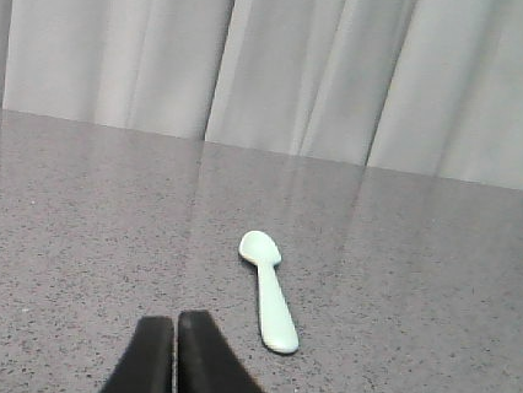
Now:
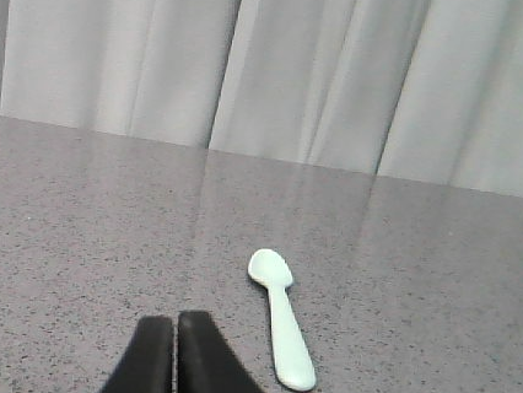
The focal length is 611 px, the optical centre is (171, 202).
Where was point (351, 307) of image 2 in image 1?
[335, 283]
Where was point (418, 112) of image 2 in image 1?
[405, 105]
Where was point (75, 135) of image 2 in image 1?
[76, 127]
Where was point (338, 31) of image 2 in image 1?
[328, 27]
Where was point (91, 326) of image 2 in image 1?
[92, 296]
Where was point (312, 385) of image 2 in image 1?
[295, 348]
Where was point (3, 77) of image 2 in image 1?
[6, 72]
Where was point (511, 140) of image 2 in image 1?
[496, 133]
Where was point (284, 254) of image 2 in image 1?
[273, 236]
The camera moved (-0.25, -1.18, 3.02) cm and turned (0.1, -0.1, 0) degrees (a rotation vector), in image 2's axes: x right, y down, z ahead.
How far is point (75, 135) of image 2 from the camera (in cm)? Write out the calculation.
In image 1: (76, 127)
Lens distortion: small
Without the rotation = (76, 127) rotated by (-0.1, 0.1, 0) degrees = (77, 128)
Shift in y = 128 - 135 = -7 px, too small to triangulate
Estimated depth ≈ 74.7 cm
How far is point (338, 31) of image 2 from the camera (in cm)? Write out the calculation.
In image 1: (328, 27)
Lens distortion: small
Without the rotation = (328, 27) rotated by (-0.1, 0.1, 0) degrees = (329, 28)
Shift in x = 329 - 338 = -9 px, too small to triangulate
Estimated depth ≈ 75.6 cm
